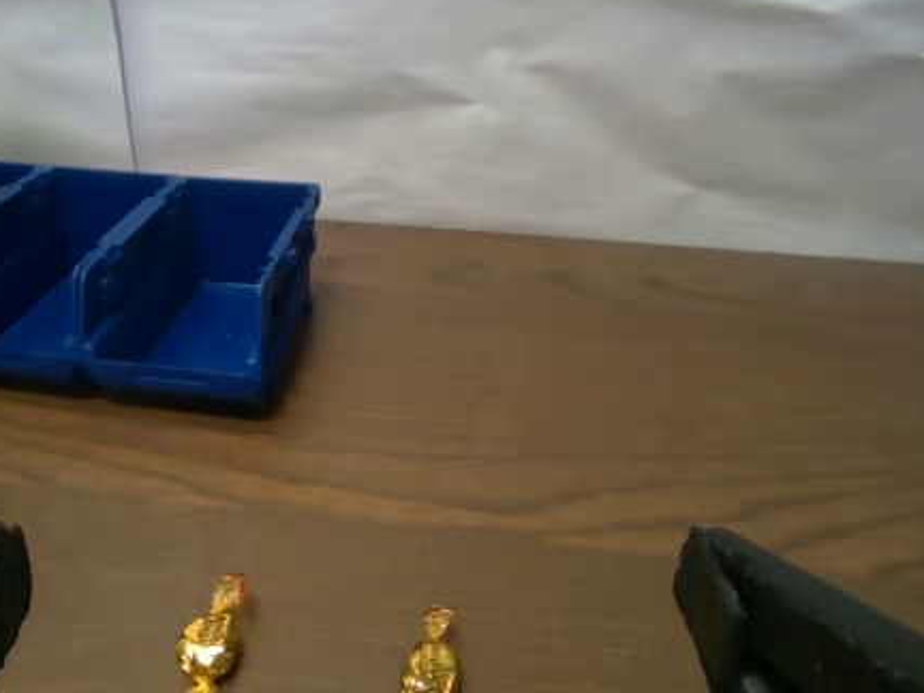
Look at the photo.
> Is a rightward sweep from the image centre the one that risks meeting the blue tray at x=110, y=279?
no
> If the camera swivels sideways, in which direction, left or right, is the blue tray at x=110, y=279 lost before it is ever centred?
right
